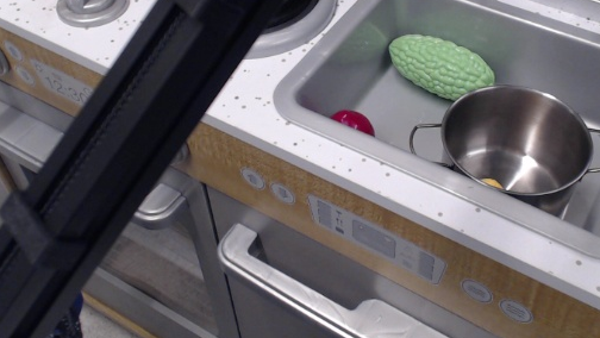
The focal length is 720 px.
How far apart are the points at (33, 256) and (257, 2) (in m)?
0.086
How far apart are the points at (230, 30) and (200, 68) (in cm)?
1.2
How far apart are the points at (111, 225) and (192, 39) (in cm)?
5.7
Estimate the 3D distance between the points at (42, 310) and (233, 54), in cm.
8.6
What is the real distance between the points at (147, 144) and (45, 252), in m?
0.037
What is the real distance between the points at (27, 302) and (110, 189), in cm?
3.7
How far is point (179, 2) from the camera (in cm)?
18.4
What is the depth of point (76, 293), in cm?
19.9
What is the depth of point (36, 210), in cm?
18.9
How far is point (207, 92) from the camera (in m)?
0.193
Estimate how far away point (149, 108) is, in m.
0.182
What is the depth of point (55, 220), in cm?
18.4
